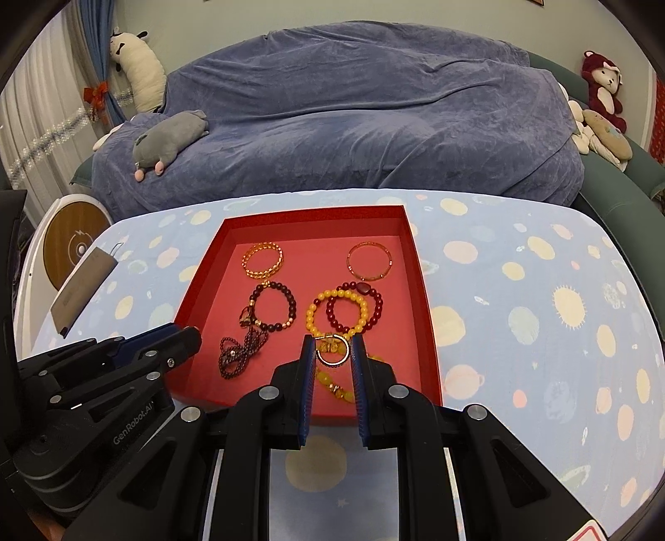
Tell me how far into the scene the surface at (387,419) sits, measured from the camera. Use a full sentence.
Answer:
The surface at (387,419) appears at a camera distance of 7.0 centimetres.
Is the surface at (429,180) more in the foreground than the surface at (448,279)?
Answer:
No.
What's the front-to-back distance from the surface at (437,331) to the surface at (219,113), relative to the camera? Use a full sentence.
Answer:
Along the viewing axis, the surface at (219,113) lies beyond the surface at (437,331) by 81.7 centimetres.
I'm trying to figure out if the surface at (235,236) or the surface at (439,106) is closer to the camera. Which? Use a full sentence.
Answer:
Of the surface at (235,236) and the surface at (439,106), the camera is closer to the surface at (235,236).
